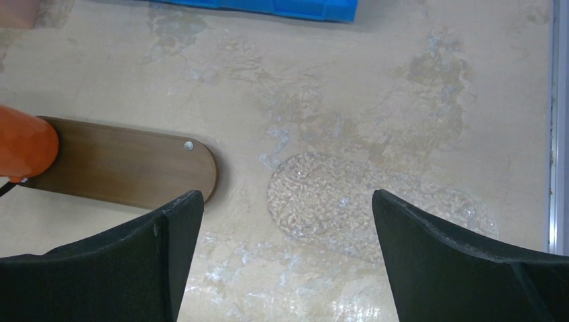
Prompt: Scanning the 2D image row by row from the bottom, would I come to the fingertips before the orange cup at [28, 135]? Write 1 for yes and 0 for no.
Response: 1

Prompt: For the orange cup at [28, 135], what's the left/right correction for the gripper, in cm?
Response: 31.3 left

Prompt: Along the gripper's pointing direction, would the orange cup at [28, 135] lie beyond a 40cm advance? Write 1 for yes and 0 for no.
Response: 0

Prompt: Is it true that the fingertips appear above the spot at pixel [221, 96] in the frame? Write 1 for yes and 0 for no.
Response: 0

